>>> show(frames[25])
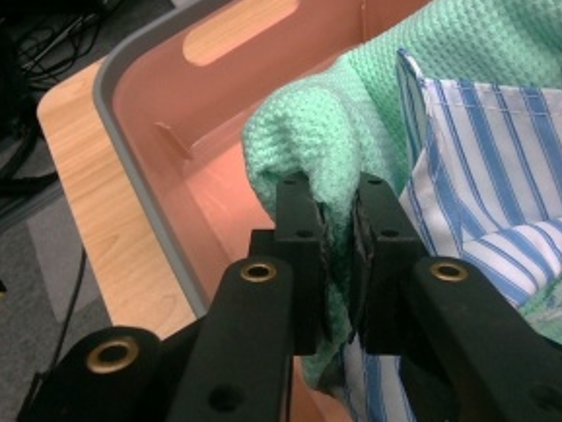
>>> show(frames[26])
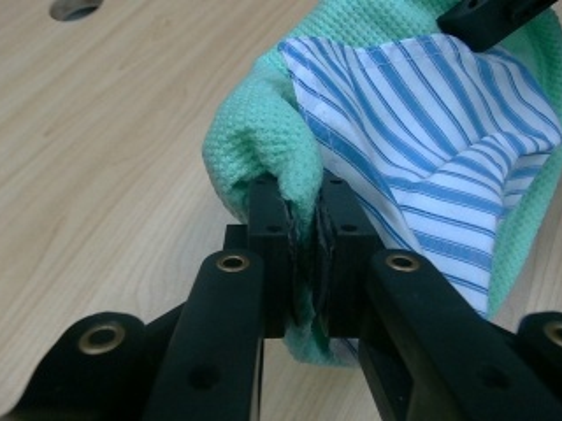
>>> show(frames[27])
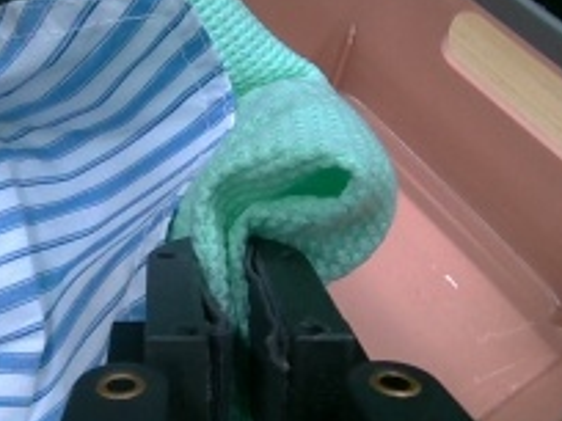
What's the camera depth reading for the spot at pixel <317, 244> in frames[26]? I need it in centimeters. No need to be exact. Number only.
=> 9
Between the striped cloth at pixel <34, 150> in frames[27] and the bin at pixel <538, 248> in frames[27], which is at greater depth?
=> bin
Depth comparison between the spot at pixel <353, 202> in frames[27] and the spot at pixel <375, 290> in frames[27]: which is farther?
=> spot at pixel <375, 290> in frames[27]
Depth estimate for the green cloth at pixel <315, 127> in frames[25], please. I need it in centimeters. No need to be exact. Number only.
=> 10
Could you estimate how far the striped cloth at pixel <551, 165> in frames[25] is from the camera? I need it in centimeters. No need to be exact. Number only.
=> 12
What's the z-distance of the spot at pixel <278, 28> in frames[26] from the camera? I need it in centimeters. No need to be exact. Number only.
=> 30
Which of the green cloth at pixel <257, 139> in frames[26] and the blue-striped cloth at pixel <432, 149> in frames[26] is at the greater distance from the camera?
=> blue-striped cloth
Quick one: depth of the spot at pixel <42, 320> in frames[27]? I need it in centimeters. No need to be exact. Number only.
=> 11
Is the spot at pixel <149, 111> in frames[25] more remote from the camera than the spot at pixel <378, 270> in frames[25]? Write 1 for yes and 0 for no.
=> 1
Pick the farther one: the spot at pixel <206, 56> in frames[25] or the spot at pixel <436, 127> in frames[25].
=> spot at pixel <206, 56> in frames[25]
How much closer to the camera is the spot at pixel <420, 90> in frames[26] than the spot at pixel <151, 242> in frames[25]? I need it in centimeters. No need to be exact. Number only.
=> 16
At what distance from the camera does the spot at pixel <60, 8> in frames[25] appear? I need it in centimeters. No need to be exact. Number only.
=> 152
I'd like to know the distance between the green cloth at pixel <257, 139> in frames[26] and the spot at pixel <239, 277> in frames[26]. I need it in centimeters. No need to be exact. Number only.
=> 4
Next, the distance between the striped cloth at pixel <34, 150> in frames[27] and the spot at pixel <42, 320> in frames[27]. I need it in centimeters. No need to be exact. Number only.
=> 4
